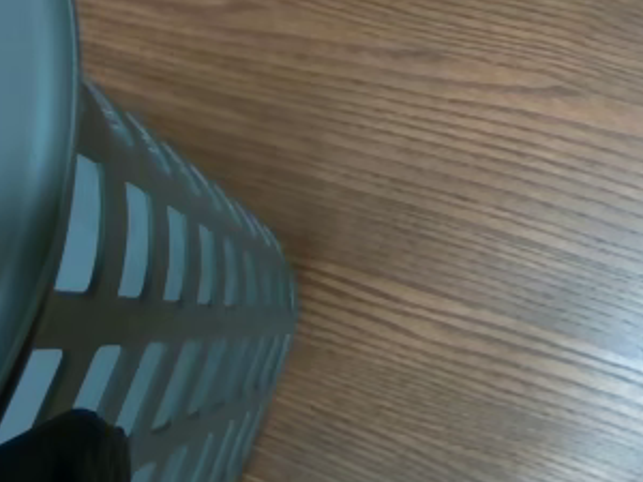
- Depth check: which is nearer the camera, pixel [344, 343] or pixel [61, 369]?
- Pixel [61, 369].
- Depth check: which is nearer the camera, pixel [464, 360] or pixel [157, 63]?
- Pixel [464, 360].
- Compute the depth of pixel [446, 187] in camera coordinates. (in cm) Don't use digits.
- Thirty-five centimetres.
